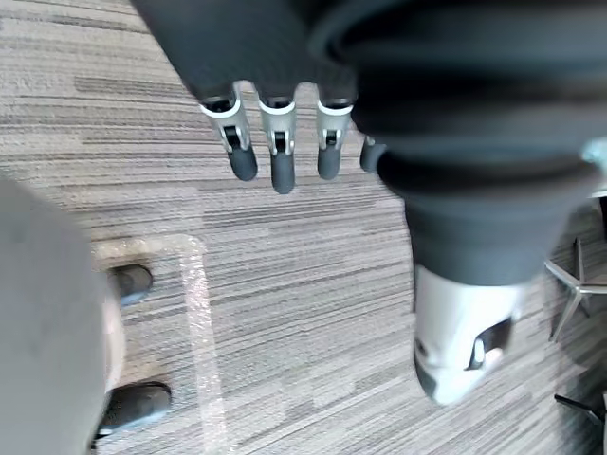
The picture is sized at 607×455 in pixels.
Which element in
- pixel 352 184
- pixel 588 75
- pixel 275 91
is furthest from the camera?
pixel 352 184

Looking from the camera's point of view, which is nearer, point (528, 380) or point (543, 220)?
point (543, 220)

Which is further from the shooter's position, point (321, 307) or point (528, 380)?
point (528, 380)

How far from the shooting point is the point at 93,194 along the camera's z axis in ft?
1.612

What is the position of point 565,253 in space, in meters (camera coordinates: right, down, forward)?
(0.996, 0.072, 1.142)

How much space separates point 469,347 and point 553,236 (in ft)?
0.137

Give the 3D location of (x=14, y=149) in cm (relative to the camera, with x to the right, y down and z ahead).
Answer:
(-46.9, -13.5, 44.9)

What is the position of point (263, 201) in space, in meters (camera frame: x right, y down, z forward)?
(-0.108, -0.074, 0.630)

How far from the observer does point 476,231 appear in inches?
2.52

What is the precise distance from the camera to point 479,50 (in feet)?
0.134

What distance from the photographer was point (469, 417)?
0.842 meters

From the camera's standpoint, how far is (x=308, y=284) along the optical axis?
655 millimetres

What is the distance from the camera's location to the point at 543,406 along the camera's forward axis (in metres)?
1.020

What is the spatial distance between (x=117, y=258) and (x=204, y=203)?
17.6 centimetres

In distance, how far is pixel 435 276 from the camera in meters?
0.079

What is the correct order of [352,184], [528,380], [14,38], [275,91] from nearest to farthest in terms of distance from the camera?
[275,91]
[14,38]
[352,184]
[528,380]

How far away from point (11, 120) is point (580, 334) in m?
1.842

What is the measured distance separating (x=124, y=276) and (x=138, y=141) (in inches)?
9.70

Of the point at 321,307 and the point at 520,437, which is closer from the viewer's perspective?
the point at 321,307

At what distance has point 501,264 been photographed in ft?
0.226

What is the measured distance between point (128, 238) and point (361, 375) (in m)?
0.582

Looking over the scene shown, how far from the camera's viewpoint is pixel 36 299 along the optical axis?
174mm

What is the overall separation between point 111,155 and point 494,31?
61.6 centimetres
